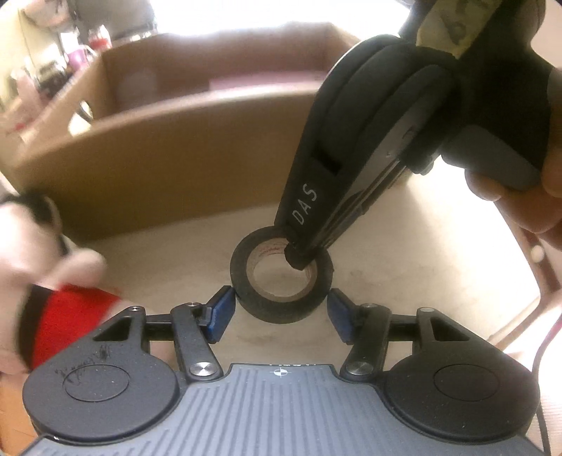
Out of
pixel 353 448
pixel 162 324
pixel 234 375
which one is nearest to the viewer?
pixel 353 448

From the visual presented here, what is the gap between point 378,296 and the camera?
19.2cm

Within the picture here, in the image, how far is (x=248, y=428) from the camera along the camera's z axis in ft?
0.142

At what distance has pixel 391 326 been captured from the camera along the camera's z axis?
0.299ft

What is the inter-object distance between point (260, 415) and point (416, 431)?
3.4 centimetres

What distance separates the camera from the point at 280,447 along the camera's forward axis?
0.038m

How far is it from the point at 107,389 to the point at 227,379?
32 millimetres

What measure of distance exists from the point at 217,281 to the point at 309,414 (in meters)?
0.158

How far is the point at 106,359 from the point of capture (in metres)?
0.056

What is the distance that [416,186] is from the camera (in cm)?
25.6

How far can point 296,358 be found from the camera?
16.7 centimetres

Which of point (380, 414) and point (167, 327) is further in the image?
point (167, 327)

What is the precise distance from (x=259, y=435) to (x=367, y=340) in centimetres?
4.9

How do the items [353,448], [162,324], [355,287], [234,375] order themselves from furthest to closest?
[355,287] → [162,324] → [234,375] → [353,448]

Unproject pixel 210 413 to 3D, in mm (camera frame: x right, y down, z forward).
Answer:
(-15, 39, 46)

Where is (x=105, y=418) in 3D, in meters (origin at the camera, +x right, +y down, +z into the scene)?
(-0.039, 0.041, 0.037)

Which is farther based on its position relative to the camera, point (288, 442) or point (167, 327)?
point (167, 327)

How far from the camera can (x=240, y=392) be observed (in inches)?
2.15

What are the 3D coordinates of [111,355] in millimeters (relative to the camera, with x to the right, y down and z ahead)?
(-48, 34, 58)

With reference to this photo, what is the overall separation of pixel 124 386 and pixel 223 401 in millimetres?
26

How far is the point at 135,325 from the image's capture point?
0.262ft

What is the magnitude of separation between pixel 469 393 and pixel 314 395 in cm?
4.0
